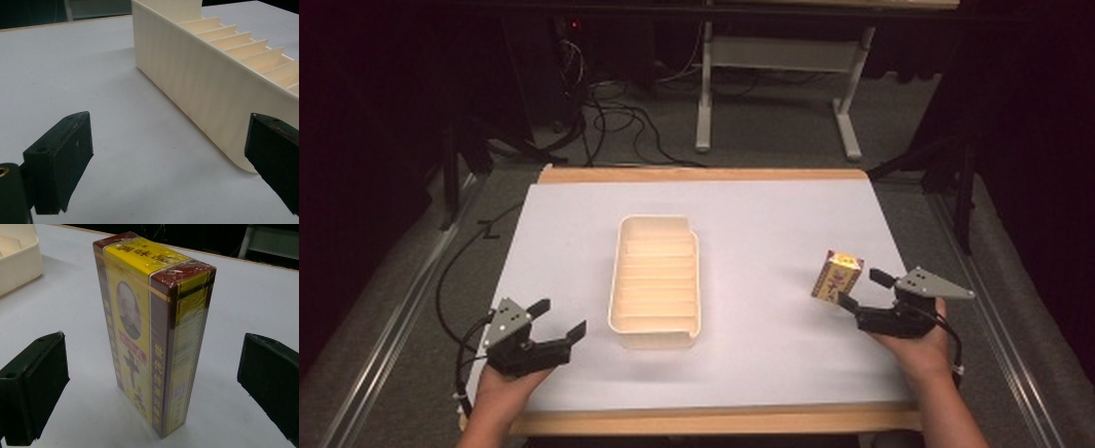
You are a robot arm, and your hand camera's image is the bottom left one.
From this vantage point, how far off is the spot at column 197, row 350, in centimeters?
I'd say 11.8 cm.
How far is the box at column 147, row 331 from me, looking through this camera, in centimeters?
Roughly 10.8 cm.
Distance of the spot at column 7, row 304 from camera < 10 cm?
Nope
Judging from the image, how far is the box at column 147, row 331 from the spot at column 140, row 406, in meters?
It's about 0.079 m.
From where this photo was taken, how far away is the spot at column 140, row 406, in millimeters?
Its depth is about 165 mm.
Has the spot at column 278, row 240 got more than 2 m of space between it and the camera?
Nope
